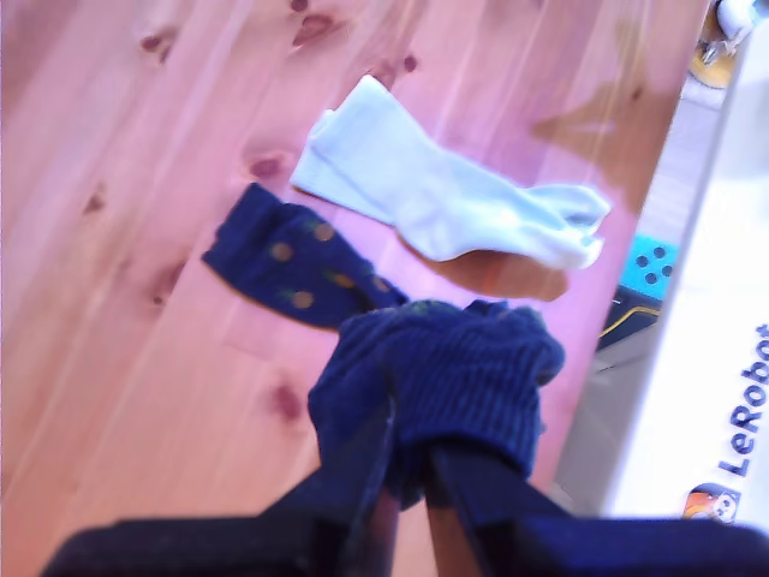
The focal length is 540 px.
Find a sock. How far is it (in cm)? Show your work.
Position in the image: (276, 251)
Edge pixels: (281, 312), (335, 231)
Size in pixels = sqrt((335 - 281)^2 + (312 - 231)^2) = 97 px
True size ≈ 7.5 cm
Distance from the camera = focal length * true size / size in pixels = 540 * 7.5 / 97 = 41.8 cm
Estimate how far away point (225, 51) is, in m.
0.459
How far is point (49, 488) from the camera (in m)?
0.395
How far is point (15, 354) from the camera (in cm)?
41.3
